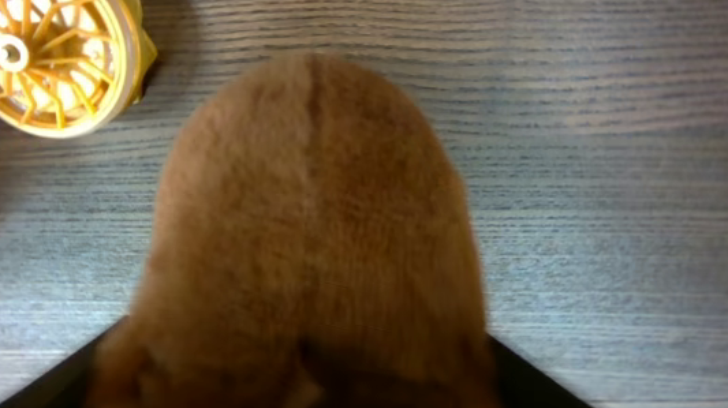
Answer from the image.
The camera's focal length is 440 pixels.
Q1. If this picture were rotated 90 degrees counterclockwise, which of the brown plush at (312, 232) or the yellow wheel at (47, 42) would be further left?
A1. the yellow wheel

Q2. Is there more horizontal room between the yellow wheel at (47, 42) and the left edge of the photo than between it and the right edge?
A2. no

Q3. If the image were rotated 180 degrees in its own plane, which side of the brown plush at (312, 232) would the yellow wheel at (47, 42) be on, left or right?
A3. right

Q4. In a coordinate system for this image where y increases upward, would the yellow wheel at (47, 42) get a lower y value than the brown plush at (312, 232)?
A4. no

